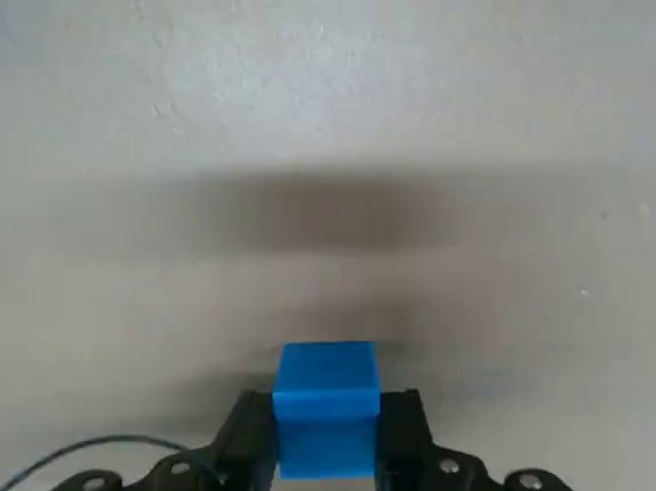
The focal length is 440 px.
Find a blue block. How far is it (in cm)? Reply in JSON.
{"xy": [326, 396], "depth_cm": 12.4}
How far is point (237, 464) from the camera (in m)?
0.104
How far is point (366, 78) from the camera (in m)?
0.145
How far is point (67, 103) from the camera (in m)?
0.141
